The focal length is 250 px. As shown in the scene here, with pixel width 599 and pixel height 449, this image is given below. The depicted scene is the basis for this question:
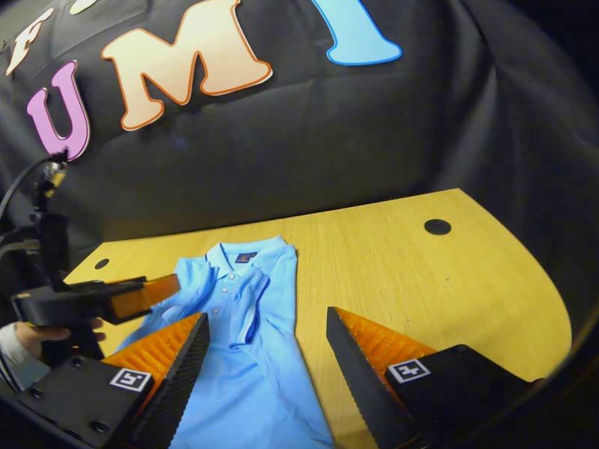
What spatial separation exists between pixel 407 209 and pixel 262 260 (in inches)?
12.64

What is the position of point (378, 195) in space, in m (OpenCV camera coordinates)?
(0.185, -0.073, 0.535)

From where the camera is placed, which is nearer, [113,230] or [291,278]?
[291,278]

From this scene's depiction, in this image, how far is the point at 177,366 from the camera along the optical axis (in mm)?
78

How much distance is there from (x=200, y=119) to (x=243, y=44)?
203 mm

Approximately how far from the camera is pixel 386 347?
0.099 meters

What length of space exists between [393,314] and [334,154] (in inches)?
14.04

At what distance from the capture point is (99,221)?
521 mm

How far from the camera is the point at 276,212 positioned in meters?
0.545

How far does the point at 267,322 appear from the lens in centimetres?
29.3

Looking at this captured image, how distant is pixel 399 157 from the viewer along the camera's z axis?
0.485 m

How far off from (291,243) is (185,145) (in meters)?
0.319

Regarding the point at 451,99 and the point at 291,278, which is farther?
the point at 451,99

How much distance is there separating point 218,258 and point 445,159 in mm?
580

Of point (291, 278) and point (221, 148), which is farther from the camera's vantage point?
point (221, 148)

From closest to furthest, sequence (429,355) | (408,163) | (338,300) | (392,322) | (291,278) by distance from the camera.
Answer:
(429,355), (392,322), (338,300), (291,278), (408,163)

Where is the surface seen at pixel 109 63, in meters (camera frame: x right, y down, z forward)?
(-0.402, -0.406, 0.281)

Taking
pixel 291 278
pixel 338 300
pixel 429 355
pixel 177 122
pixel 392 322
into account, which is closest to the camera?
pixel 429 355

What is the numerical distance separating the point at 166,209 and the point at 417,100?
653 mm

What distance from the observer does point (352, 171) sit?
0.498m

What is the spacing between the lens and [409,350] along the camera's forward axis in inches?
3.66

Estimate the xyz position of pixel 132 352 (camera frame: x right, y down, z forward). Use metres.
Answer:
(-0.075, 0.073, 0.078)

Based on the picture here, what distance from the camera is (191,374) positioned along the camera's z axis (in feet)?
0.292
